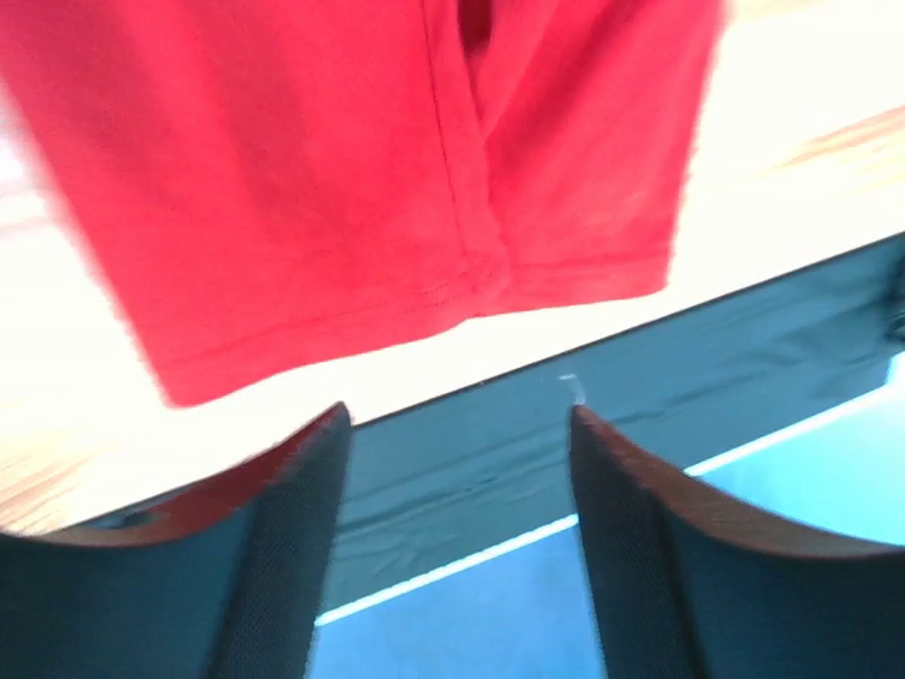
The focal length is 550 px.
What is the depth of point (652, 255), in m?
0.233
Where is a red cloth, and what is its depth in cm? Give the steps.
Location: (300, 183)
Edge pixels: (69, 202), (678, 202)
Size in the image = 678 - 69 = 609 px
Physical size ~ 21.6 cm
Depth = focal length * physical size / size in the image = 550 * 21.6 / 609 = 19.5 cm
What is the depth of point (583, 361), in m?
0.264
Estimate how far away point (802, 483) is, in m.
0.394
